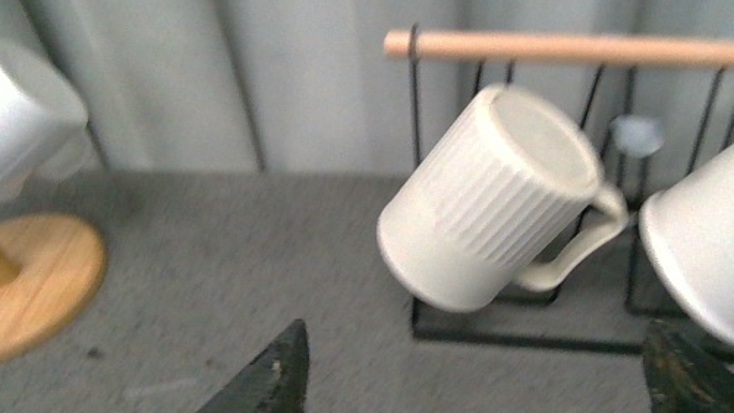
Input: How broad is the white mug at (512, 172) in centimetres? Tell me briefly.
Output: I'd estimate 11.9 cm.
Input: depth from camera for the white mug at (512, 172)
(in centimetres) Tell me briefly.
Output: 25.5 cm.
